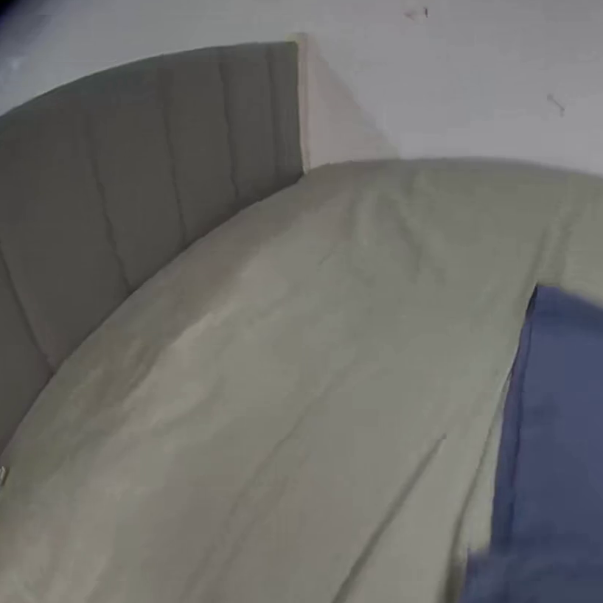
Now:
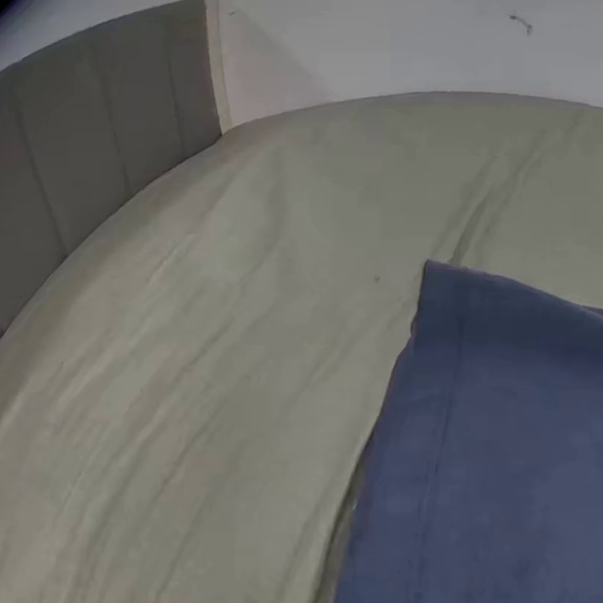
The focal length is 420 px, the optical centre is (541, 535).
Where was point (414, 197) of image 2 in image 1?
[512, 245]
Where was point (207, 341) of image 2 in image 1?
[406, 302]
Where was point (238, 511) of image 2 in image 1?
[459, 374]
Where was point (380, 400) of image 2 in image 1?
[529, 341]
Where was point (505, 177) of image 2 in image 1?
[565, 238]
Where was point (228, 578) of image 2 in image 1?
[458, 398]
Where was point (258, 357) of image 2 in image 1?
[449, 314]
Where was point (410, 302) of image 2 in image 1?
[532, 302]
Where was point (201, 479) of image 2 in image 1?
[430, 360]
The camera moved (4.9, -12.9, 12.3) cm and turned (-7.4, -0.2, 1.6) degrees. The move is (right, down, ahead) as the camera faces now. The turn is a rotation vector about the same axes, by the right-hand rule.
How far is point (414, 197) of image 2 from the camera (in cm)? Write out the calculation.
Match in image 1: (512, 245)
Lens distortion: too large to triangulate
Depth ≈ 22.4 cm
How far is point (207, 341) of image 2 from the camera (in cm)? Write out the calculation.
Match in image 1: (406, 302)
Lens distortion: too large to triangulate
Depth ≈ 15.0 cm
